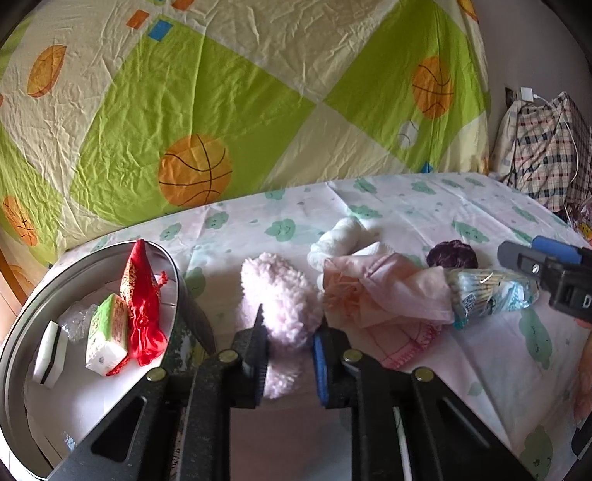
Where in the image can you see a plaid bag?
[549,149]

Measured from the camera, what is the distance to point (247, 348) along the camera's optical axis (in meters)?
0.081

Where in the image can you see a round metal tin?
[11, 358]

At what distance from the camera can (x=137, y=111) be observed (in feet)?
0.980

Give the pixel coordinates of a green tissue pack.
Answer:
[108,335]

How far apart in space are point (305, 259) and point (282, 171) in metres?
0.246

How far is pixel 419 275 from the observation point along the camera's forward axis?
0.514 feet

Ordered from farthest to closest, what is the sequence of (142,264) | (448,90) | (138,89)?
(448,90)
(138,89)
(142,264)

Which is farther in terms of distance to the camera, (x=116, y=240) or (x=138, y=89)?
(x=116, y=240)

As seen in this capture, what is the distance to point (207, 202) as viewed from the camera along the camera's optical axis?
447 millimetres

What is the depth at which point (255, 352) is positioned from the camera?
78 mm

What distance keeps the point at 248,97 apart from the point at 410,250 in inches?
13.52

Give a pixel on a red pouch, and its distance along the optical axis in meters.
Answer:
(142, 304), 0.162 meters

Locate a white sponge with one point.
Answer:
(50, 355)

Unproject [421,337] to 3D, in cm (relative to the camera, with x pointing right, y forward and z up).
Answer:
(9.4, 14.8, -7.1)

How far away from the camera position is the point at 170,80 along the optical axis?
0.290 meters

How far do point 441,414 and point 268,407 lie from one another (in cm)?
11.7

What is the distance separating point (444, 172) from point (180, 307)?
2.073 ft

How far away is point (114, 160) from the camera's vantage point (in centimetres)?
33.0

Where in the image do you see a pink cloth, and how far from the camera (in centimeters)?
(386, 293), 14.1 centimeters

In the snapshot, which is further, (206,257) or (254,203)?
(254,203)

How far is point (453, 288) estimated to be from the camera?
0.154 metres

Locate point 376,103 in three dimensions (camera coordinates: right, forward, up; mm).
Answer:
(167, 410, 283)
